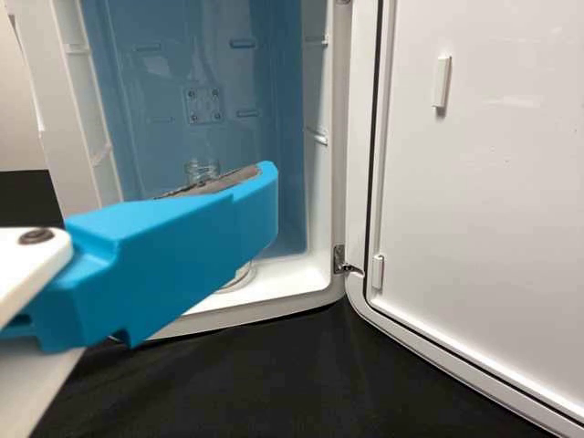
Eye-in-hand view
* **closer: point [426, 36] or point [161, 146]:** Point [426, 36].
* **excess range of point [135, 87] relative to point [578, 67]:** 27 cm.
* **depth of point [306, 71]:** 41 cm.
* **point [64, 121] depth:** 31 cm.
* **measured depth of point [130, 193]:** 52 cm.
